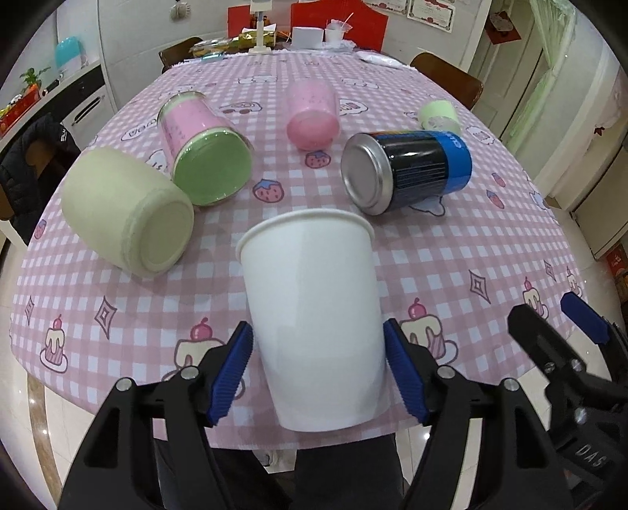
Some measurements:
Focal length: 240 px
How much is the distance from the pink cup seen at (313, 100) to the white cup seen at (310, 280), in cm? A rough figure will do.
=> Approximately 20 centimetres.
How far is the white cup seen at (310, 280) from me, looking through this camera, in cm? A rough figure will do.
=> Approximately 9 centimetres.
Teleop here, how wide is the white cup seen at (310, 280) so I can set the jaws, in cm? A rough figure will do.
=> Approximately 6 centimetres.
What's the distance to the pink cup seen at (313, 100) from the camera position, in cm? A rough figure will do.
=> Approximately 20 centimetres.
